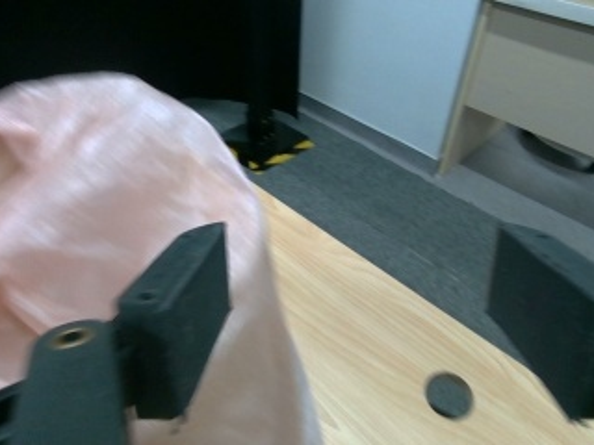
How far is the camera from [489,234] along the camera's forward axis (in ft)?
4.519

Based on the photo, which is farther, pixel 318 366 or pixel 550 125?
pixel 550 125

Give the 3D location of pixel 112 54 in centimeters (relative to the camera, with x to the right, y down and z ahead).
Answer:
(-66.3, -60.7, 149.7)

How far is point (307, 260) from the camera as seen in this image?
538 mm

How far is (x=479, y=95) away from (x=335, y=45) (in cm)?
64.2

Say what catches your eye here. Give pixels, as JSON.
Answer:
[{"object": "pink bag", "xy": [73, 230]}]

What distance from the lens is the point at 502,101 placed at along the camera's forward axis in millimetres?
1312

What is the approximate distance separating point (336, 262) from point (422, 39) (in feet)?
3.784

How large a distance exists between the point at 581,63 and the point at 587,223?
62.1cm

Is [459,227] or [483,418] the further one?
[459,227]

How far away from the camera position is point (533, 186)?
5.129ft

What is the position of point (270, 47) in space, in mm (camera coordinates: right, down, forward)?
(-96, -649, 1498)

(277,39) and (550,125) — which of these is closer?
(550,125)

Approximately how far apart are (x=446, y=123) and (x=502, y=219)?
413mm

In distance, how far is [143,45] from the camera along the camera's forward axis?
155.1 centimetres

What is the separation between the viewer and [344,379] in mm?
418

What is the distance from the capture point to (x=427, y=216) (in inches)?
57.12

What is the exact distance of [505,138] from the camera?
1.816 metres
